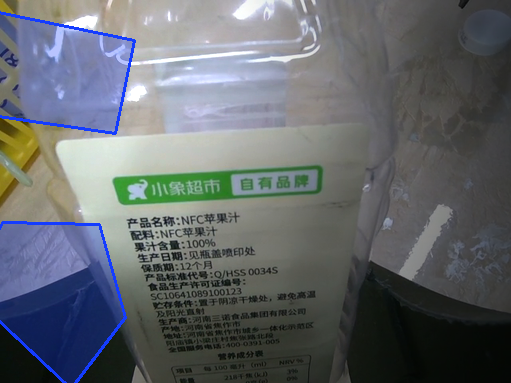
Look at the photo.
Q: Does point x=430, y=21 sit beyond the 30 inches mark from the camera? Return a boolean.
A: False
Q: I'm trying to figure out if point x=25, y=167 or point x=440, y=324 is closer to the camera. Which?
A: point x=440, y=324
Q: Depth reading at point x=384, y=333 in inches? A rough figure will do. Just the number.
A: 3
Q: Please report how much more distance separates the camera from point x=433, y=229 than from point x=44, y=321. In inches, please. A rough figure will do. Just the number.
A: 6
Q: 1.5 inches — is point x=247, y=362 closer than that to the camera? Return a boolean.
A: False
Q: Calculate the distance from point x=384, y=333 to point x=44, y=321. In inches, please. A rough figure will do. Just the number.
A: 3
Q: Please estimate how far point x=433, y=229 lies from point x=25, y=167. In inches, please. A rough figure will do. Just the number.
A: 14
